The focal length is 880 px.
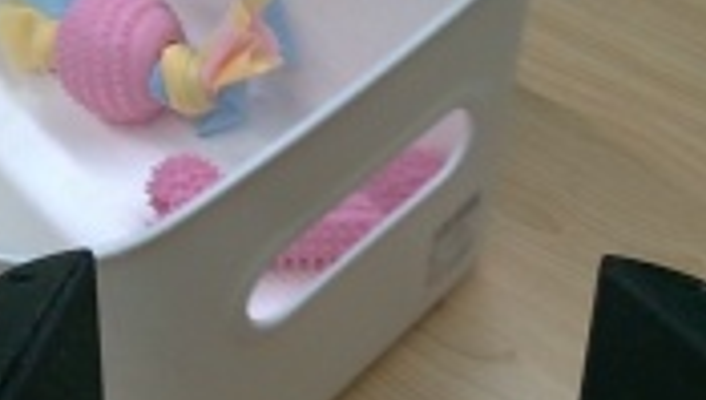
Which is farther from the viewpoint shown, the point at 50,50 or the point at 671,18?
the point at 671,18

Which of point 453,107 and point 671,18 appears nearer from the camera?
point 453,107

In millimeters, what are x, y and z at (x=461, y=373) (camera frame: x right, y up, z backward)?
(38, -62, -313)

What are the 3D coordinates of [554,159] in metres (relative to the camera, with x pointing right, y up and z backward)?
(0.083, 0.016, -0.379)

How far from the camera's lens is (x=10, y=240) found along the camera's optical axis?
35.4 centimetres

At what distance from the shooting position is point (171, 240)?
177 millimetres

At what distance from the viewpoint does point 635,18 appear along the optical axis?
43.6 cm

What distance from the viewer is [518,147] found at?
0.385 m

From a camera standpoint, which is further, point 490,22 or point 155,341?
point 490,22

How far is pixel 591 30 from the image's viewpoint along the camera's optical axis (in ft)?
1.417

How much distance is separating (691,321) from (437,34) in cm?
12.9

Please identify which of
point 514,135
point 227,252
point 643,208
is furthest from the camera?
point 514,135

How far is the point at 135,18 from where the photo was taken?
354 mm

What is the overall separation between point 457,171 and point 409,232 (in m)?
0.023

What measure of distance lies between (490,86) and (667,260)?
0.136 m

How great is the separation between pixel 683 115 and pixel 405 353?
0.552 ft

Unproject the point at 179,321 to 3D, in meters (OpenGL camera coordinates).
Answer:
(-0.040, -0.028, -0.197)

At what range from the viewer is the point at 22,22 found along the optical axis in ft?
1.295

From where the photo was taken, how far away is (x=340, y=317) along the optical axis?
25.8cm

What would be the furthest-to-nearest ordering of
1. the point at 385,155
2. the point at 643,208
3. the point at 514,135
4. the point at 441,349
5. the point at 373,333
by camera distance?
the point at 514,135, the point at 643,208, the point at 441,349, the point at 373,333, the point at 385,155

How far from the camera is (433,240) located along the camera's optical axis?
0.280 meters

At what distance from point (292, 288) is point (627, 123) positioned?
166 mm

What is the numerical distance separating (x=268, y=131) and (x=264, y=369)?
167 mm
